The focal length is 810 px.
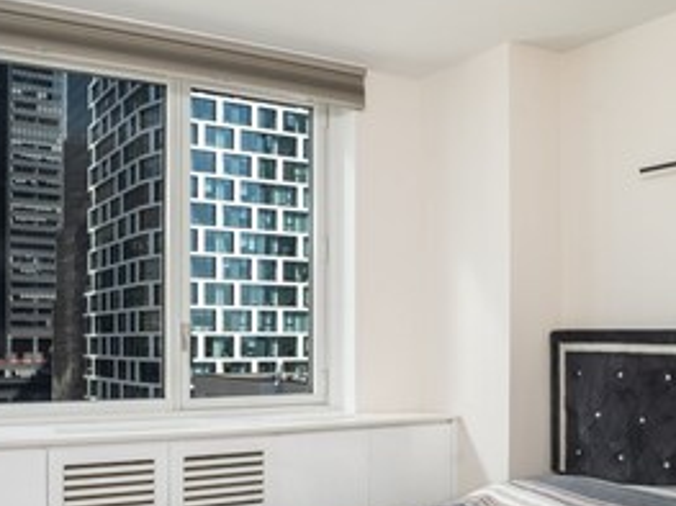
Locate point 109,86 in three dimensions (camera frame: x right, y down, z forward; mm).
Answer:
(-1044, -745, 3713)

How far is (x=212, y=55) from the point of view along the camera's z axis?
3.62 meters

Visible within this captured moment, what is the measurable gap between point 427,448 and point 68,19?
243cm

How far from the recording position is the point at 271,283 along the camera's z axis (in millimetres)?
4016

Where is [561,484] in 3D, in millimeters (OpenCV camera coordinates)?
(854, 892, 3060)

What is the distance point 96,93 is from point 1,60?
17.8 inches

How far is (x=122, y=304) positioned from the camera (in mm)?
3622

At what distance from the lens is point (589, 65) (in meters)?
3.78

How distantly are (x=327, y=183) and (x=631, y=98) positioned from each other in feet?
4.75

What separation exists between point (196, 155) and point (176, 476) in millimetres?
1528

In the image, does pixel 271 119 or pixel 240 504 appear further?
pixel 271 119

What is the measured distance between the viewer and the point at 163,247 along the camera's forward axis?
3.71 meters

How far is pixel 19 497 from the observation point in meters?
2.79

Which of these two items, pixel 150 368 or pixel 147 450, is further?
pixel 150 368

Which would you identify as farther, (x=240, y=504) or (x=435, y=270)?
(x=435, y=270)

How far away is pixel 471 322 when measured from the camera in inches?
150

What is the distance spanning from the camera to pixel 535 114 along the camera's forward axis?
3.79 m

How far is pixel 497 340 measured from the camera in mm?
3659

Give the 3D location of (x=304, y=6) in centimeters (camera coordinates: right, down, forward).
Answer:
(-14, -96, 334)

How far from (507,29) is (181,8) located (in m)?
1.38

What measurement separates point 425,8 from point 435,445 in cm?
192
